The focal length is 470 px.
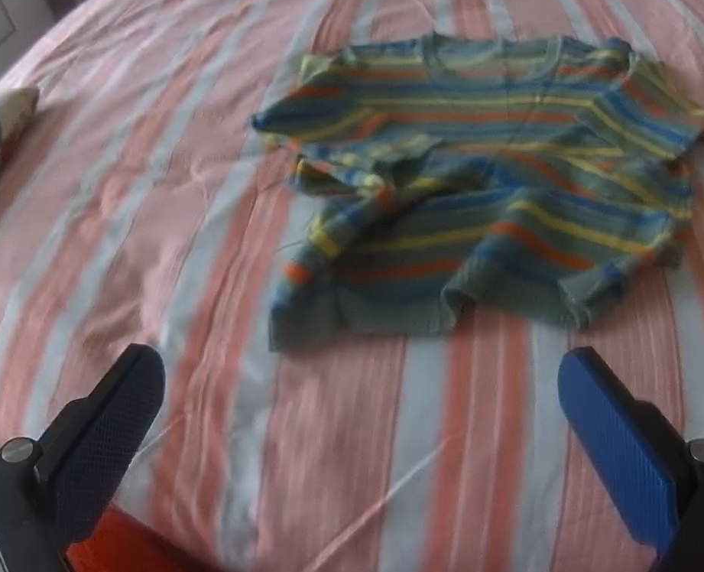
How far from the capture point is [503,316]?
0.314 meters

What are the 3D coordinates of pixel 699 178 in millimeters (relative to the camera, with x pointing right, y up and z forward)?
(332, 89, 353)

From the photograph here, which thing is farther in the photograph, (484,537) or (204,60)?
(204,60)

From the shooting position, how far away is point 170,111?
518 millimetres

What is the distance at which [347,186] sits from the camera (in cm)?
39.1

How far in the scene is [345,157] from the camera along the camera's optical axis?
15.03 inches

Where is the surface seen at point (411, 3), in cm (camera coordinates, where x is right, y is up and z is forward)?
(8.7, 40.6, 59.5)

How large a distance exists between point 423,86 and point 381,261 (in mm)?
246

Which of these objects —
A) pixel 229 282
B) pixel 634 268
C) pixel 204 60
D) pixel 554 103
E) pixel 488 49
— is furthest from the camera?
pixel 204 60

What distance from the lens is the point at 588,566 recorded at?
0.734ft

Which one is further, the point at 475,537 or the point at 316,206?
the point at 316,206

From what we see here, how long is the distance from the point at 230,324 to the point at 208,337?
20 millimetres

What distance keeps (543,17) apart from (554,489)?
581 millimetres

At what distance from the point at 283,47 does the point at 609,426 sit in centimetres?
59.7

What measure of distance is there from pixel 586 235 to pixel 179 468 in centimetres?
33.7

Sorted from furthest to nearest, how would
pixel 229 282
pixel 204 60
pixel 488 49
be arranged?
1. pixel 204 60
2. pixel 488 49
3. pixel 229 282

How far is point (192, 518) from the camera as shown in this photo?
0.280 m

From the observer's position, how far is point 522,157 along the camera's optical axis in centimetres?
36.0

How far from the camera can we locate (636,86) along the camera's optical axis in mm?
390

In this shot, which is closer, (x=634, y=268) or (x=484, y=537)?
(x=484, y=537)

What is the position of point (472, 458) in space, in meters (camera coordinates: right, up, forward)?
(0.073, -0.108, 0.272)

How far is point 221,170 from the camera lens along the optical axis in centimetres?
44.4

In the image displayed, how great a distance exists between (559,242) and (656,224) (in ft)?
0.268
